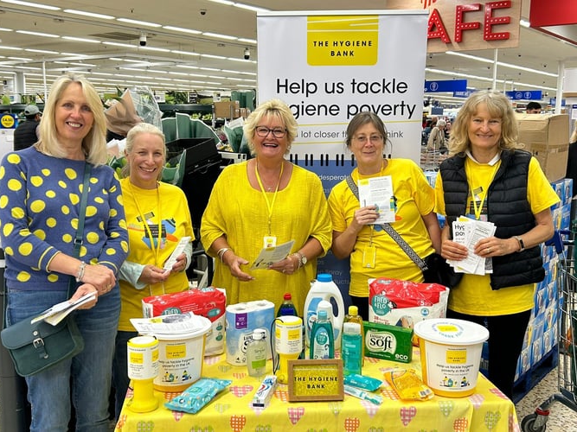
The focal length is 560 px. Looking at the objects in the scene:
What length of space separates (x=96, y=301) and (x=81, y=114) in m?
0.69

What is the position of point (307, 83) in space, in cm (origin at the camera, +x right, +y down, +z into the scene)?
(11, -74, 310)

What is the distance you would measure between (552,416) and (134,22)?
1344 cm

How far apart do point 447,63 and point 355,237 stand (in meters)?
16.7

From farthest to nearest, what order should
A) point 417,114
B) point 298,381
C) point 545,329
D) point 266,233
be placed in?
point 545,329, point 417,114, point 266,233, point 298,381

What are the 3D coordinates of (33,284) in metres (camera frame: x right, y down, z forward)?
(-0.91, 0.25, 1.98)

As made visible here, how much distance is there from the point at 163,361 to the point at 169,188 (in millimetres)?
1011

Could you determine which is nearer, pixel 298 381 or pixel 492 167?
pixel 298 381

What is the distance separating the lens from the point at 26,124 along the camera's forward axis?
4.05 m

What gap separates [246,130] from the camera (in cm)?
251

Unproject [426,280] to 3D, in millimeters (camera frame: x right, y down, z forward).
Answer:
(651, 303, 2614)

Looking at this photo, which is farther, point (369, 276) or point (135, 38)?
point (135, 38)

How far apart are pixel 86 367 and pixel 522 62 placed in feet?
72.3

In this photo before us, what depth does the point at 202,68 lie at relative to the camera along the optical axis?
78.5 ft

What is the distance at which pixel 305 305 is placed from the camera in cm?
205

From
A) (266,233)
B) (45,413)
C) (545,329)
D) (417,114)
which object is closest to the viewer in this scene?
(45,413)

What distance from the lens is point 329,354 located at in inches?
73.1

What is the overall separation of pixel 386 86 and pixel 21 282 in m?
2.11

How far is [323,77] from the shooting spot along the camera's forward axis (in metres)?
3.10

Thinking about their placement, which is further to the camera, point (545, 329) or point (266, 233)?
point (545, 329)

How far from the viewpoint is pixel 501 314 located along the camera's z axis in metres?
2.39

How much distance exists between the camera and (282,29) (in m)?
3.06

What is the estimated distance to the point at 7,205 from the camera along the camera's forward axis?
6.29 feet
